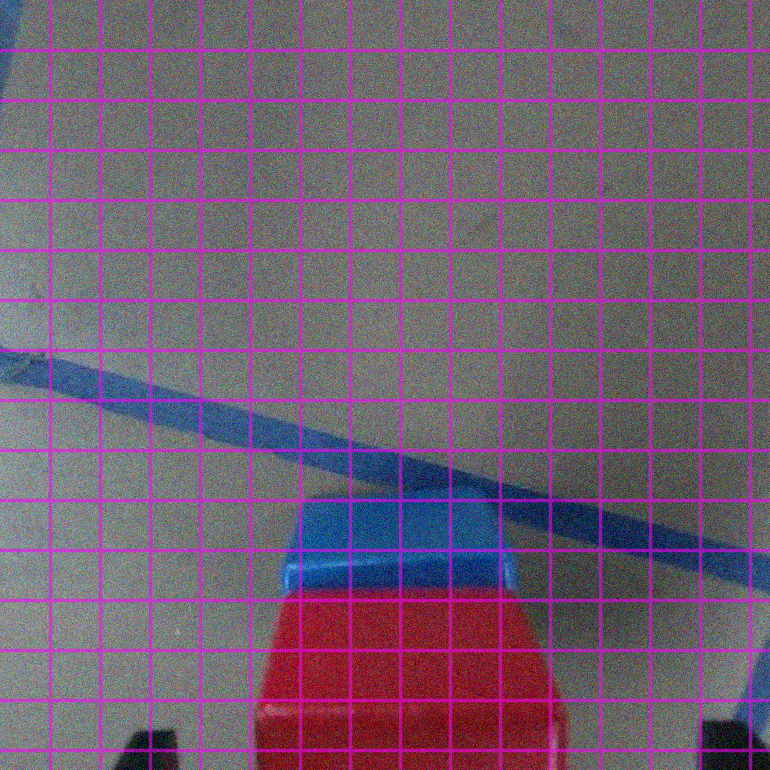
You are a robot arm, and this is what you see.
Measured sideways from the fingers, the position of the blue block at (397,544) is 0.006 metres to the left.
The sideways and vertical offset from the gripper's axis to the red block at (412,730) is 0.005 metres to the left and 0.015 metres up.
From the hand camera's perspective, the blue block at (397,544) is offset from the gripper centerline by 0.033 metres up.
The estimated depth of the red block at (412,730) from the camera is 0.135 metres.
